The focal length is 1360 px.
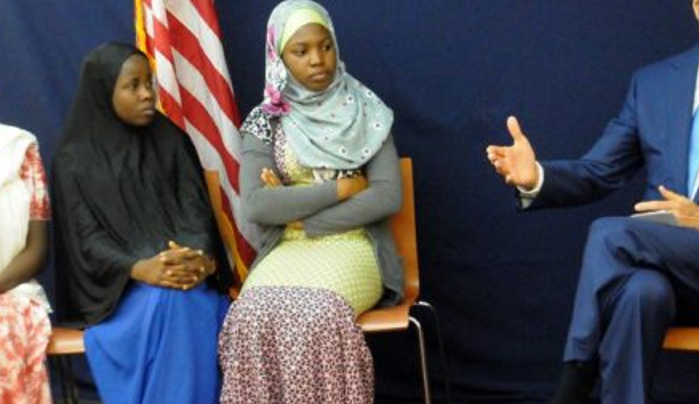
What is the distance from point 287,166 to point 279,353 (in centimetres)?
66

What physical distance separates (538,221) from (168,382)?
1.42 meters

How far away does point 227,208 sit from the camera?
4611 mm

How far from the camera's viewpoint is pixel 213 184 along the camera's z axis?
14.3 feet

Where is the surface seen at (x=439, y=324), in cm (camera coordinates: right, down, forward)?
(30, 41, 451)

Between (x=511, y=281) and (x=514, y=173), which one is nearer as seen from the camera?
(x=514, y=173)

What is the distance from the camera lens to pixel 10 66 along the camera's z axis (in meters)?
5.00

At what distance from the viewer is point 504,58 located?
4.52 meters

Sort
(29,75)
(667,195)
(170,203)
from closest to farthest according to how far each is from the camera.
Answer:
(667,195)
(170,203)
(29,75)

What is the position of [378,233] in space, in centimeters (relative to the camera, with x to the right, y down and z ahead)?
(9, 10, 416)

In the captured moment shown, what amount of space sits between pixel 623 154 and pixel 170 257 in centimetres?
134

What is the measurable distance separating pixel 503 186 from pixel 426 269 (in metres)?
0.40

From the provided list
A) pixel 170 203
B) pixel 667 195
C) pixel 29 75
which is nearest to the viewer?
pixel 667 195

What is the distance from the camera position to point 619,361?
133 inches

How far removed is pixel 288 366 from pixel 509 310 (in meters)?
1.12

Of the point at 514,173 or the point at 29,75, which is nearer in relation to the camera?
the point at 514,173

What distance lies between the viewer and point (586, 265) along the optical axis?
3.50 metres

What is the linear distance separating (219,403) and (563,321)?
1.32 metres

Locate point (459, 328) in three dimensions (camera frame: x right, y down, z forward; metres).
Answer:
(0.38, 0.44, 4.73)

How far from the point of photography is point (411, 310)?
475cm

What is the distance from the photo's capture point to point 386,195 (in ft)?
13.4

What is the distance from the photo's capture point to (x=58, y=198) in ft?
13.6
